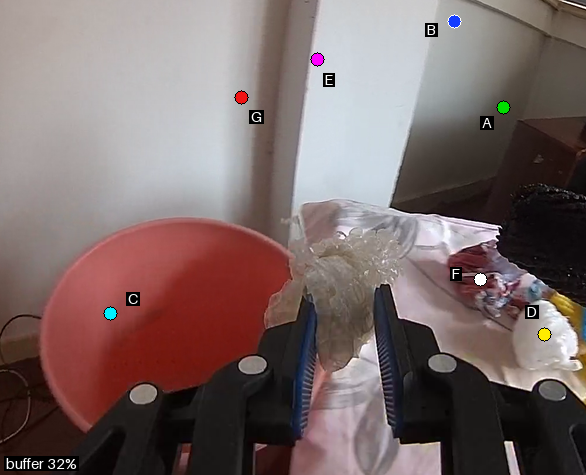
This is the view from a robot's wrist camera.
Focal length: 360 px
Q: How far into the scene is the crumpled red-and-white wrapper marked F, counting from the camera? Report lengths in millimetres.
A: Around 318 mm.
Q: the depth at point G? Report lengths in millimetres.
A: 623 mm from the camera.
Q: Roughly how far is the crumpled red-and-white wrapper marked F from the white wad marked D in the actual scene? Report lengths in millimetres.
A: Just about 95 mm.
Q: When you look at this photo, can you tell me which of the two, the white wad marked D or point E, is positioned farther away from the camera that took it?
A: Point E is the more distant one.
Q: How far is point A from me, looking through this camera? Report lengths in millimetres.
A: The depth is 1247 mm.
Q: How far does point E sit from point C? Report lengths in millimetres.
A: ~467 mm
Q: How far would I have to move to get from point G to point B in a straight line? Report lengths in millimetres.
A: About 731 mm apart.
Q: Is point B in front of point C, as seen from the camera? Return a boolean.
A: False
